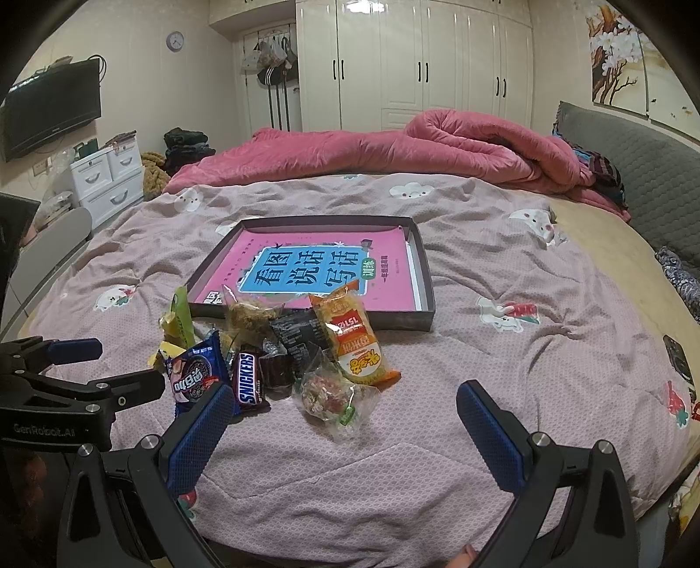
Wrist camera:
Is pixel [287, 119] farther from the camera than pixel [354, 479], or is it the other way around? pixel [287, 119]
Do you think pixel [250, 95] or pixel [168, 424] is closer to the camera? pixel [168, 424]
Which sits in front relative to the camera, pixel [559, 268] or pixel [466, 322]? pixel [466, 322]
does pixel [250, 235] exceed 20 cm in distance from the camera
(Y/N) Y
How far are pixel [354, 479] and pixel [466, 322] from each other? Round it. approx. 20 cm
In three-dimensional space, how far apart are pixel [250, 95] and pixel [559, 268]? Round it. approx. 364 cm
